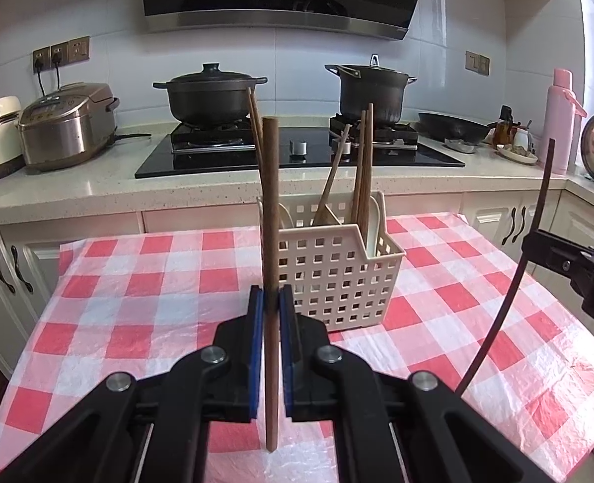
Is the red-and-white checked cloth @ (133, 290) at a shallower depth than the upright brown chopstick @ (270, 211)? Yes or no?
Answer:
No
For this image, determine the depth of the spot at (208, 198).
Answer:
~520 millimetres
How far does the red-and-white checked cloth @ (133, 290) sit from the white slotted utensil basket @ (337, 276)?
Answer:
~294 millimetres
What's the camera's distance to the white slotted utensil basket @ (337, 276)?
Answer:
~309 millimetres
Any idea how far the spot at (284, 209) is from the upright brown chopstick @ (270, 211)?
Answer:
~221 millimetres
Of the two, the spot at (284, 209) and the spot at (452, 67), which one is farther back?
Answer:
The spot at (452, 67)
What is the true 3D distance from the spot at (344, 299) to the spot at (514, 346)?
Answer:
~256 millimetres
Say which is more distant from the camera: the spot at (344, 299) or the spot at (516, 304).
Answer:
The spot at (516, 304)
